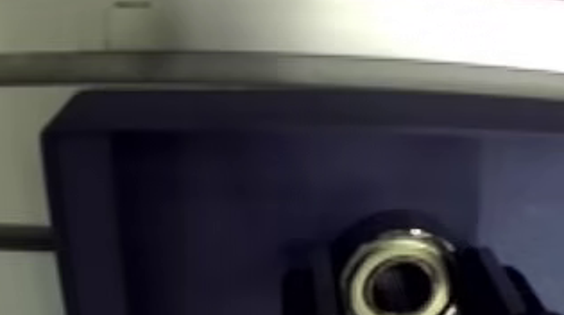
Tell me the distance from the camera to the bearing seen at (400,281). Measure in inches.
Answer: 7.1
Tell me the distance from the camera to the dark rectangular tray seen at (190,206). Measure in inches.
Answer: 7.0
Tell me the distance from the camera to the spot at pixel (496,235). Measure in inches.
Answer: 7.1
